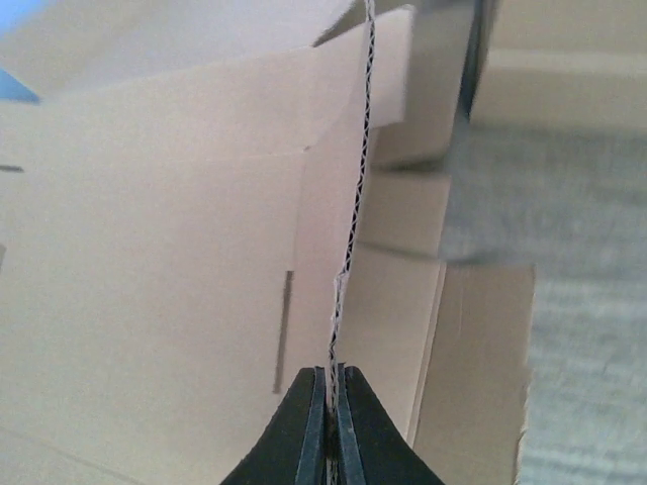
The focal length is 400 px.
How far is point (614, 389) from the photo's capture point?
0.23 metres

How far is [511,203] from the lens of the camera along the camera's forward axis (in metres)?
0.28

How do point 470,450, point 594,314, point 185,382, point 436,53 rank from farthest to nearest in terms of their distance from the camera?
1. point 436,53
2. point 185,382
3. point 594,314
4. point 470,450

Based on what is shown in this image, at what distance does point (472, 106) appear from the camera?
0.31 metres

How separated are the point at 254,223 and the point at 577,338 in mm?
228

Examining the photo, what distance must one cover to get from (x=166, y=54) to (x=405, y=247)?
0.30 meters

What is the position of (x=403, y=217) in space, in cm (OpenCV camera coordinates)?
(5.5, -2.0, 28.4)

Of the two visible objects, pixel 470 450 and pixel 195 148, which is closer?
pixel 470 450

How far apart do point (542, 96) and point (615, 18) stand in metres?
0.07

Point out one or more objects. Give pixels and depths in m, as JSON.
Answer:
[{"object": "blank", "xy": [152, 232], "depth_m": 0.313}]

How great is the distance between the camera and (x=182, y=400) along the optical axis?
0.881ft

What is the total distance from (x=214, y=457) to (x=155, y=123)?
0.883ft

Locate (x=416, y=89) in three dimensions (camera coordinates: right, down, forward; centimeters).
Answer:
(7.0, -12.4, 31.3)

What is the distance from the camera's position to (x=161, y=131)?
0.34m

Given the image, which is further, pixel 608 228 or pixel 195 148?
pixel 195 148

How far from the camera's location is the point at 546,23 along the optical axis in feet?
0.76

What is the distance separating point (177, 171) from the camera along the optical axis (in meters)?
0.33

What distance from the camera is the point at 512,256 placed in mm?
269
